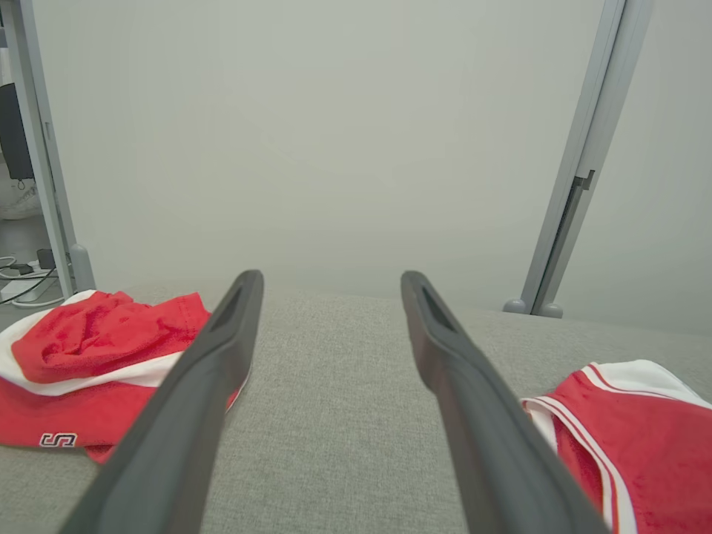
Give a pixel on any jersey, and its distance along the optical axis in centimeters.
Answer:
655,445, 24.6 cm
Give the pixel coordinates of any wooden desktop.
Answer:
Not in view.
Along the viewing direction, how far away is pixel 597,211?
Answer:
Around 64.8 cm.
